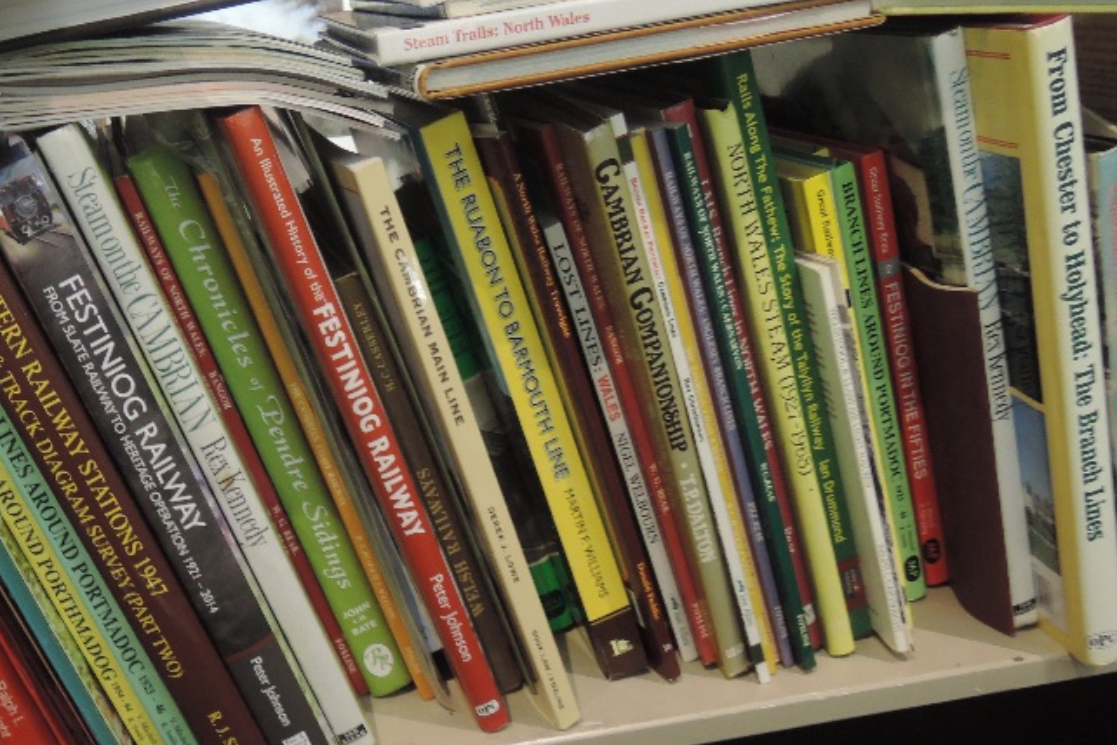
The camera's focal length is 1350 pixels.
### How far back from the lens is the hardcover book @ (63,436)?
51.9 centimeters

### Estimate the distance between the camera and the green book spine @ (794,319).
58.7 centimeters

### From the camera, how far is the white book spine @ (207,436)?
54.3 centimeters

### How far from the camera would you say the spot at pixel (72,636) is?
56.4 centimeters

